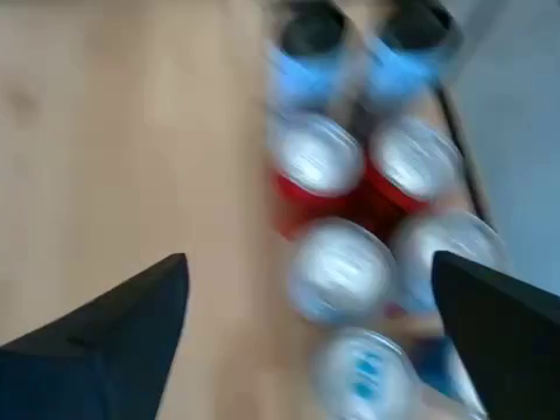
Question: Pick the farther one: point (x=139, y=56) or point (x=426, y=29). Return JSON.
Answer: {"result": "point (x=139, y=56)"}

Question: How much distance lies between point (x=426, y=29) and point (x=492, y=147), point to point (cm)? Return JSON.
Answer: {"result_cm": 140.8}

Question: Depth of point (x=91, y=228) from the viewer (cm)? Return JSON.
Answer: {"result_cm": 39.5}

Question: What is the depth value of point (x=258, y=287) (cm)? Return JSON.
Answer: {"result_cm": 38.5}

